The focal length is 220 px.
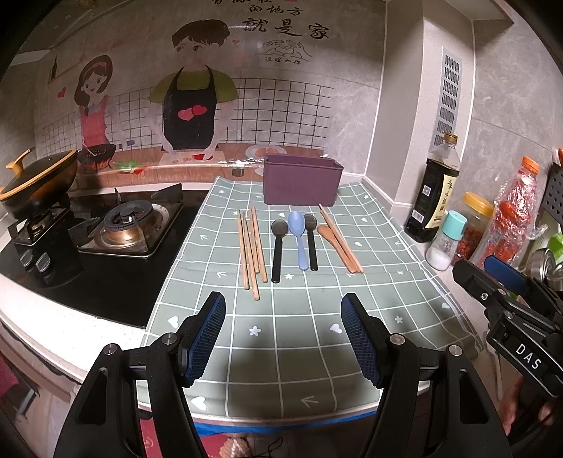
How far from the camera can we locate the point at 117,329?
19.7cm

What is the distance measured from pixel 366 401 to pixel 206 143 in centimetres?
66.4

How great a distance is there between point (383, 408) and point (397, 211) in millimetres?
523

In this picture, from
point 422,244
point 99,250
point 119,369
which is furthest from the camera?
point 422,244

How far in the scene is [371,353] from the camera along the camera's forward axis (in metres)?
0.070

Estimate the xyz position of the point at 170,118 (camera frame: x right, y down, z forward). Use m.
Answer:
(-0.326, -0.345, 0.498)

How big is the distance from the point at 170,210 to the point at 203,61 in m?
0.420

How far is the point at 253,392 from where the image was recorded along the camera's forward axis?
17.3 cm

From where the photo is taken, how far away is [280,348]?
220 millimetres

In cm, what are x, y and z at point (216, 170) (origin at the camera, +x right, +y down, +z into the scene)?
(-19.4, -19.7, 59.5)

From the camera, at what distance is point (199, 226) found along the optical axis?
0.400 metres

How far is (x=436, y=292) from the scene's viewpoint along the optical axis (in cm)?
29.7

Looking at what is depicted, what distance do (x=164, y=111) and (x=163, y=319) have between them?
0.568 metres

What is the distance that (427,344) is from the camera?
0.716 feet

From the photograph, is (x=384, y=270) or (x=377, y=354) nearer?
(x=377, y=354)

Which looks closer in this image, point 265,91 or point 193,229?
point 193,229

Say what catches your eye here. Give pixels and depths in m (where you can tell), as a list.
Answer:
- green checked mat (289,317): 0.259 m
- gas stove (130,226): 0.332 m
- black pot (39,183)
- blue spoon (298,236): 0.414 m
- purple utensil box (303,185): 0.498 m

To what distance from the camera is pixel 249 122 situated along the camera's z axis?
536 millimetres
